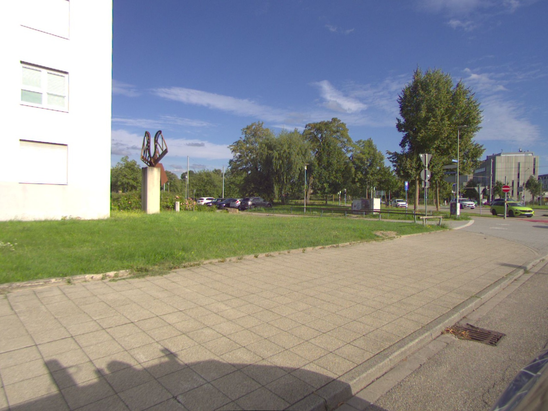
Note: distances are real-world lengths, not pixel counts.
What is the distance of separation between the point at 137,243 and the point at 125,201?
17.2 metres

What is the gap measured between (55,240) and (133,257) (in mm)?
2574

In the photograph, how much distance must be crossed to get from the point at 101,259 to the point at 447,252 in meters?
8.35

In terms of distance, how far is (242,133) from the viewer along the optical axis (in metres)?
55.9

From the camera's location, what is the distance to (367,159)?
185ft

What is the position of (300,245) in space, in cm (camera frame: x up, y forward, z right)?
(-100, 882, 67)

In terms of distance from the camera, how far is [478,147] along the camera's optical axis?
38019 mm

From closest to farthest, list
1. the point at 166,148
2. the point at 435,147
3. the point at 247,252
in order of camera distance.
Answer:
the point at 247,252, the point at 166,148, the point at 435,147

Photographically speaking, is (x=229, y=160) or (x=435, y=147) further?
(x=229, y=160)

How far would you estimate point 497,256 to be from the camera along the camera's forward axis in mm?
8998

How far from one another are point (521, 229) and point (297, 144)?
102 feet

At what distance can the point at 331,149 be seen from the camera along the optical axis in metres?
46.2

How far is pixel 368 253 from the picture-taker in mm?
8695

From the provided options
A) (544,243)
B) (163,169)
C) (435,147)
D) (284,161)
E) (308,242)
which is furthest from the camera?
(284,161)

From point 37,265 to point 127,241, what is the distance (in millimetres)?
2674

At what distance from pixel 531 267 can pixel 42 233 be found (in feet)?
38.5

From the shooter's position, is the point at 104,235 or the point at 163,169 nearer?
the point at 104,235

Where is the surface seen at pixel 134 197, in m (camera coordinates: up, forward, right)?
(0.58, 23.92, -9.98)

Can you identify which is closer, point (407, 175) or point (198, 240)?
point (198, 240)

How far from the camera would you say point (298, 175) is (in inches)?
1919

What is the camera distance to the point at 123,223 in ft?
38.1

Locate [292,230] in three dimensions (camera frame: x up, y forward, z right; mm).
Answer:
(-824, 11554, 624)

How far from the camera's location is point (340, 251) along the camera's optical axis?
8684 millimetres
